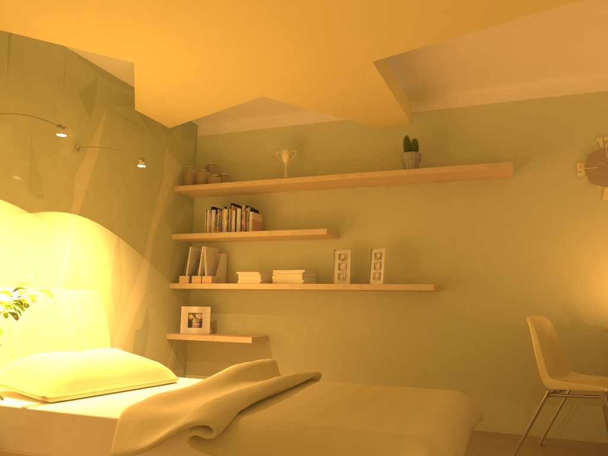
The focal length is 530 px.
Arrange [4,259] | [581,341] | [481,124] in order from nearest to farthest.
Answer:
[4,259]
[581,341]
[481,124]

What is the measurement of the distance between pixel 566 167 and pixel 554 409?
1613 mm

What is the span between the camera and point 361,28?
255 cm

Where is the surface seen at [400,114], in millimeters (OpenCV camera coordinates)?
(674, -794, 3677)

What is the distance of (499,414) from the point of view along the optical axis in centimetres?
353

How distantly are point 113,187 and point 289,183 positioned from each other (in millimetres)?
1268

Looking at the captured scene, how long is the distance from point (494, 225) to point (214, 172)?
89.9 inches

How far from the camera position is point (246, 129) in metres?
4.54

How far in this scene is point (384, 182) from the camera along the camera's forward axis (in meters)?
3.92

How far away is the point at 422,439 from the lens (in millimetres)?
1623

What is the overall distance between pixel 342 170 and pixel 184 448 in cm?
270

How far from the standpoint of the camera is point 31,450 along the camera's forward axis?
215cm

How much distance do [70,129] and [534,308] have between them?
3.25 meters

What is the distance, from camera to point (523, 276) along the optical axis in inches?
142

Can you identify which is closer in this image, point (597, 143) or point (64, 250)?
point (64, 250)

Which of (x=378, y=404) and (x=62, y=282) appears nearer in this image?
(x=378, y=404)

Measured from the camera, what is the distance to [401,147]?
4.03 meters

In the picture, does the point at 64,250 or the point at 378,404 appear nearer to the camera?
the point at 378,404

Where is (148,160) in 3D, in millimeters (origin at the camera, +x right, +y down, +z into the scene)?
(-1196, -522, 4041)

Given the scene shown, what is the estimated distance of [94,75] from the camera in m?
3.53

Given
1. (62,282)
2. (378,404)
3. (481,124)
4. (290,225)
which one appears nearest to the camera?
(378,404)

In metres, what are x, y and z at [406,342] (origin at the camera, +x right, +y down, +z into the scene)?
(0.74, 0.83, 3.82)

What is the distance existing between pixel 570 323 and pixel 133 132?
10.9 feet
